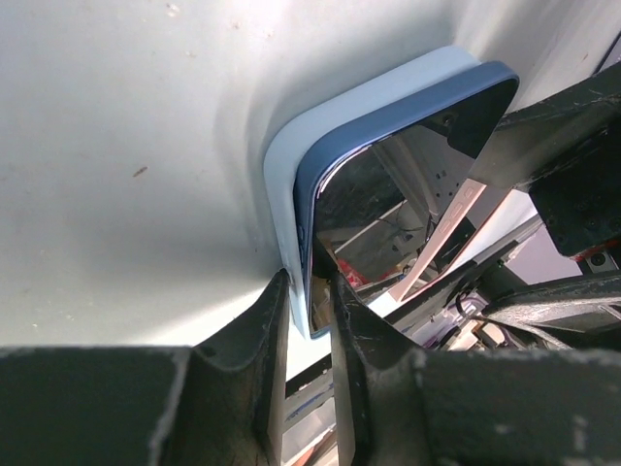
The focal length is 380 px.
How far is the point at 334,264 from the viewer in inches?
5.55

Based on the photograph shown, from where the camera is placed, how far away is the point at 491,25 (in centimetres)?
12.8

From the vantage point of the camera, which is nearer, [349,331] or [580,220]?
[349,331]

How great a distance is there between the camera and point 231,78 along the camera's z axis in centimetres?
7.6

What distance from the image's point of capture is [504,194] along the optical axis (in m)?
0.270

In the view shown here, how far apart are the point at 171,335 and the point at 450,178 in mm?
115

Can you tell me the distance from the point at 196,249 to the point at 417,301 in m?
0.376

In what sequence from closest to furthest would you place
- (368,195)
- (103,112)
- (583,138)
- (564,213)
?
(103,112) < (368,195) < (583,138) < (564,213)

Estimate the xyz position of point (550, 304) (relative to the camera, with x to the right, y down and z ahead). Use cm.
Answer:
(7.6, 2.2, 12.0)

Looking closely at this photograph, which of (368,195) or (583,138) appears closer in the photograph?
(368,195)

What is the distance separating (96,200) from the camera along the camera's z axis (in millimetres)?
75

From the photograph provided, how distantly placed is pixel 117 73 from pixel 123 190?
25mm

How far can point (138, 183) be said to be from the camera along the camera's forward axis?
7.9 cm

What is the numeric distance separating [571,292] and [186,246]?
0.118m

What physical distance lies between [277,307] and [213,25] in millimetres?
70

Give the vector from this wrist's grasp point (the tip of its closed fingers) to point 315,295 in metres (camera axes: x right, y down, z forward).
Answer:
(0.003, 0.006, 0.004)

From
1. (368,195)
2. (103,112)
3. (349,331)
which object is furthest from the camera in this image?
(368,195)

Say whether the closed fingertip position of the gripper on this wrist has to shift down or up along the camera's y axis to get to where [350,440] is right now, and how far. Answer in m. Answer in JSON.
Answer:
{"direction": "down", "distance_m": 0.019}

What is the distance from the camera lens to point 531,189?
0.198 meters

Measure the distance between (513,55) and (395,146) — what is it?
9.6 centimetres

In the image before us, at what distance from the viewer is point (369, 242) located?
145mm

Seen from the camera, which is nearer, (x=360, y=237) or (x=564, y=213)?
(x=360, y=237)

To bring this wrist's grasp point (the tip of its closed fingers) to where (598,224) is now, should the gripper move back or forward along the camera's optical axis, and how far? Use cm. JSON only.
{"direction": "forward", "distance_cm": 2.2}

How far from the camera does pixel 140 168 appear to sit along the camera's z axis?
0.077 m

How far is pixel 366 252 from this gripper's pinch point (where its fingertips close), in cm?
2.6

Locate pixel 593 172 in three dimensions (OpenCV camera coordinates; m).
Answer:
(0.131, -0.030, 0.175)

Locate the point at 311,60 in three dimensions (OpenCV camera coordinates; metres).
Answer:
(0.000, -0.040, 0.087)
